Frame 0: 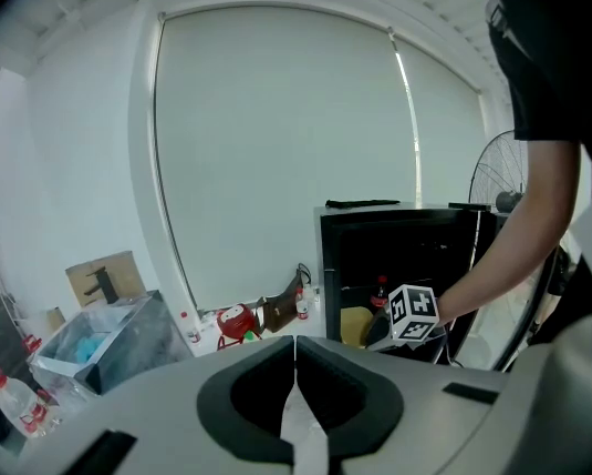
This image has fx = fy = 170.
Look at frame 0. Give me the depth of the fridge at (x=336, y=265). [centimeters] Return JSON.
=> {"estimate_cm": 32.8}
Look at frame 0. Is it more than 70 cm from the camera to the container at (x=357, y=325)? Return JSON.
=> {"estimate": false}
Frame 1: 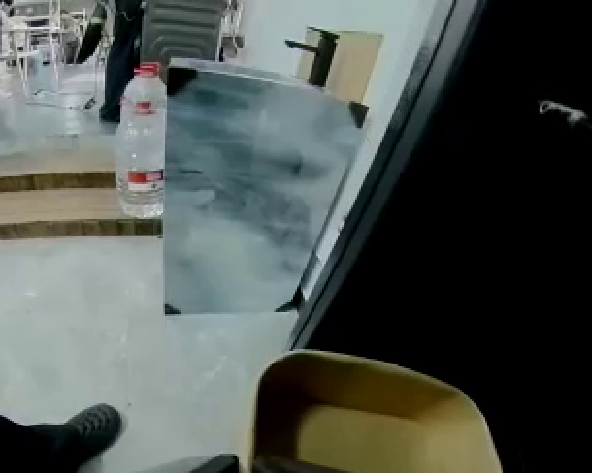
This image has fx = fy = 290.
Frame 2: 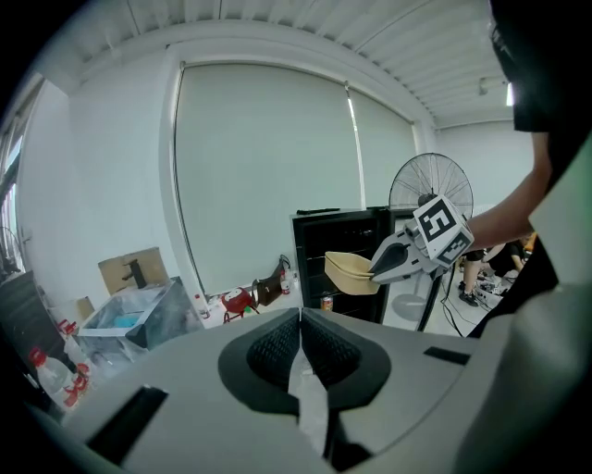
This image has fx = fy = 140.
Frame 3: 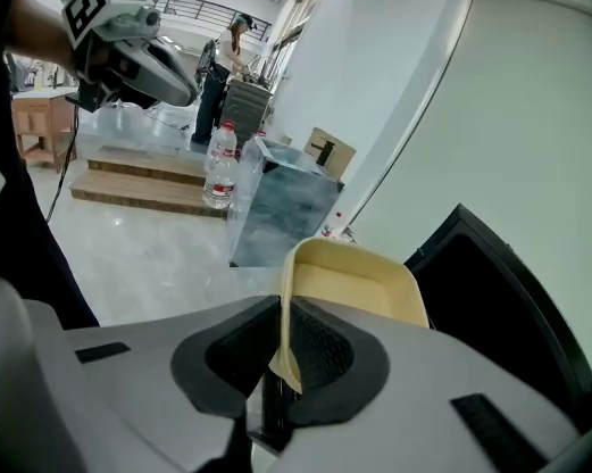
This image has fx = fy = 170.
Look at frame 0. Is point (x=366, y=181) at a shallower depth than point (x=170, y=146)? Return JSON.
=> {"estimate": false}
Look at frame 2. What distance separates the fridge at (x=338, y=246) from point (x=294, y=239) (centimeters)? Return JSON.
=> {"estimate_cm": 21.6}
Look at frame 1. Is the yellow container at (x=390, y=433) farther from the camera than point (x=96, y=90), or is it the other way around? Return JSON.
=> {"estimate": "point (x=96, y=90)"}
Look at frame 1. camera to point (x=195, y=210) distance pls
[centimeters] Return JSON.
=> {"estimate_cm": 83.0}
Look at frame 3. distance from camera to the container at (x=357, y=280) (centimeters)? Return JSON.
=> {"estimate_cm": 17.3}
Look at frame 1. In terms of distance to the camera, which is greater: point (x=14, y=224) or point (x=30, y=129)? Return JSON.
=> {"estimate": "point (x=30, y=129)"}
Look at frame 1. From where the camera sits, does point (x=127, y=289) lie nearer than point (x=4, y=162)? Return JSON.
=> {"estimate": true}
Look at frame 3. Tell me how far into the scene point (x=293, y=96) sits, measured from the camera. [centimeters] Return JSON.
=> {"estimate_cm": 169.0}
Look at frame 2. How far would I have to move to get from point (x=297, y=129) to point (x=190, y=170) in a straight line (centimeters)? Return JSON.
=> {"estimate_cm": 97.8}
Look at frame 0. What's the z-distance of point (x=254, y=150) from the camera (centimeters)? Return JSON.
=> {"estimate_cm": 86.3}
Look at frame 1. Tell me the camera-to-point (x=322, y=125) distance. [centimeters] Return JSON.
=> {"estimate_cm": 81.2}
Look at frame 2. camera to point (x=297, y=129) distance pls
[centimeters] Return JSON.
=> {"estimate_cm": 109.5}
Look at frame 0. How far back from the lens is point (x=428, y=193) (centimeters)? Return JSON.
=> {"estimate_cm": 122.6}
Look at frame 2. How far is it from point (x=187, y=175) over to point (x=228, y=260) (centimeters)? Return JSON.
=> {"estimate_cm": 73.3}
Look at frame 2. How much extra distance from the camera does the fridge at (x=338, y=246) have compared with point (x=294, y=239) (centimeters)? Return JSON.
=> {"estimate_cm": 9.2}
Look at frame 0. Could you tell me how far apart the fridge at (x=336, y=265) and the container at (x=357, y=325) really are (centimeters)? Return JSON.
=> {"estimate_cm": 30.5}
